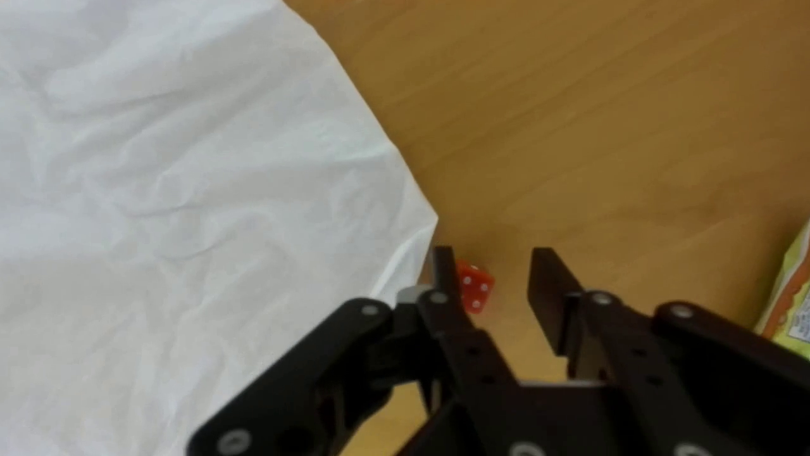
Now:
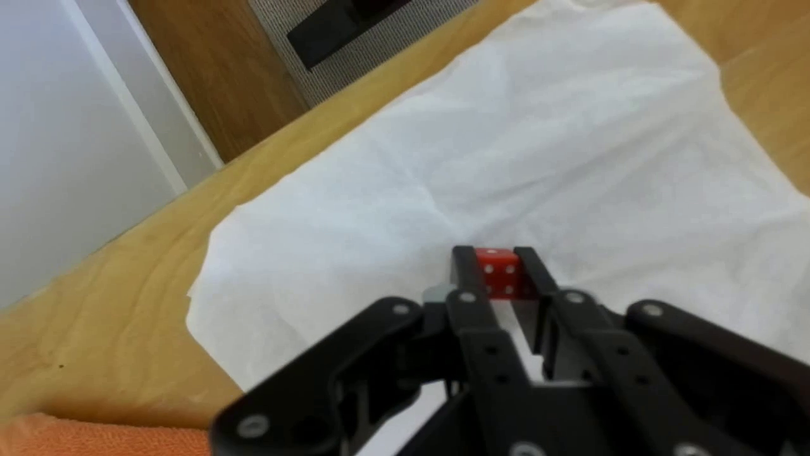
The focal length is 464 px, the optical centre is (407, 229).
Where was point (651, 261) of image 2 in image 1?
[255, 189]
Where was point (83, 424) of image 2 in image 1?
out of view
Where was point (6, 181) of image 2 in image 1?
out of view
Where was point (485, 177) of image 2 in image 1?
[96, 87]
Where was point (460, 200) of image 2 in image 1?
[71, 108]
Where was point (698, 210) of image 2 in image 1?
[299, 145]
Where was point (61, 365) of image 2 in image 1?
out of view
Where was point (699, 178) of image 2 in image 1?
[302, 114]
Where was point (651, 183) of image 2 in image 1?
[258, 114]
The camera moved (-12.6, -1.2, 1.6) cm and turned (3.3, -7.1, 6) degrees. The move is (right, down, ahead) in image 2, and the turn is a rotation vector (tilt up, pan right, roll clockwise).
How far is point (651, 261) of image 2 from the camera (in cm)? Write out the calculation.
Same point in image 1: (255, 189)
Lens distortion: small
Corrected for the turn = (255, 189) rotated by (-3.3, 7.1, -6) degrees = (315, 229)
Parallax in x = 315 − 651 = -336 px
Pixels from centre = 315 − 407 = -92 px
Depth = (focal length × move right − pixels from centre × move ahead) / parallax = (464 × (-12.6) − (-92) × 1.6) / (-336) = (-5846.4 − (-147.2)) / (-336) = -5699.2 / (-336) = 17.0 cm
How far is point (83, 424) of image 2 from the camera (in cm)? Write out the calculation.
Same point in image 1: out of view, so can't triangulate
Depth by eye ≈ 19.3 cm
